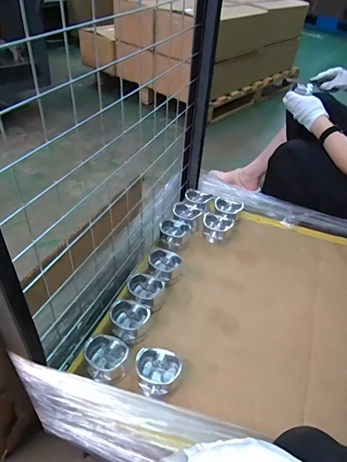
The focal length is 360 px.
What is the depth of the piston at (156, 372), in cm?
61.4
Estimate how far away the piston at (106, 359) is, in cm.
63.4
